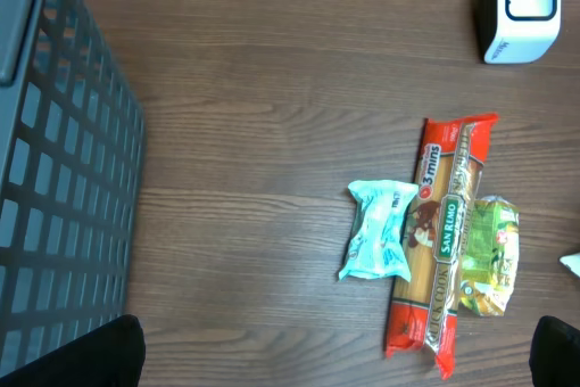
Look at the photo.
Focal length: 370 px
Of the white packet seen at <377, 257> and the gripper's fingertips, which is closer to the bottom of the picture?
The gripper's fingertips are nearer the bottom of the picture than the white packet seen at <377, 257>.
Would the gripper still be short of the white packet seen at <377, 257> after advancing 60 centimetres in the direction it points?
no
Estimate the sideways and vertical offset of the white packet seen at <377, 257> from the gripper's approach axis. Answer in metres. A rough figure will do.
The alignment correction needed for the white packet seen at <377, 257> in the end effector's frame is 0.05 metres to the right and 0.17 metres down.
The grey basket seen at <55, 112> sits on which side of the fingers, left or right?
Easy: left.
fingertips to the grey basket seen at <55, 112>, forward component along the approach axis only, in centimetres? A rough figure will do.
Close to 19 centimetres.
